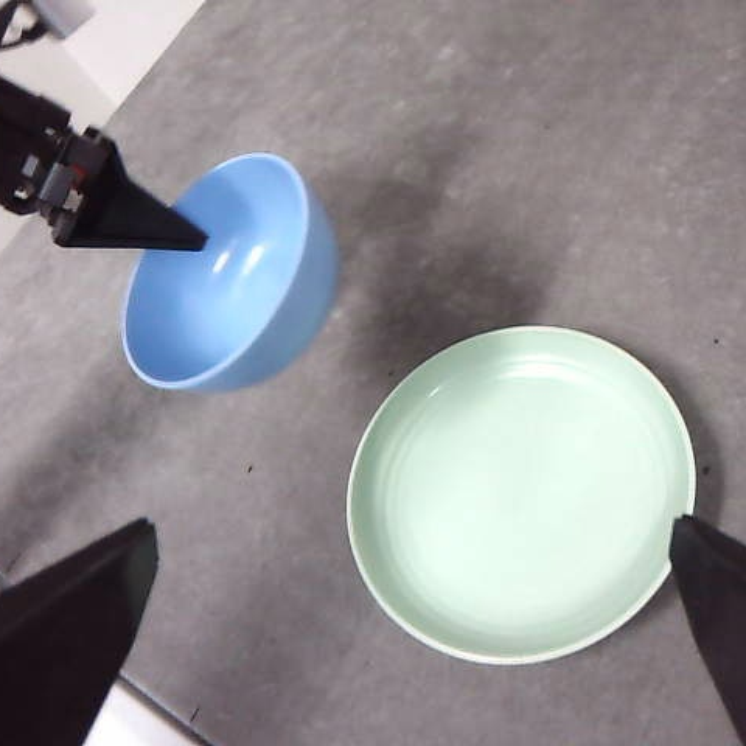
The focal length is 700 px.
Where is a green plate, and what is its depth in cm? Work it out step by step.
Position in the image: (522, 474)
Endpoints: (459, 657), (578, 332)
Size in pixels = √((578 − 459)² + (657 − 332)²) = 346 px
Actual size ≈ 19.9 cm
Depth = focal length × actual size / size in pixels = 700 × 19.9 / 346 = 40.3 cm
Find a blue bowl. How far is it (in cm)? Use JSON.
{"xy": [216, 317], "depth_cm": 44.3}
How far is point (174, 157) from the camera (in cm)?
77.4
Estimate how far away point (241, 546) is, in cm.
47.5
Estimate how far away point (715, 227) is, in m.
0.461
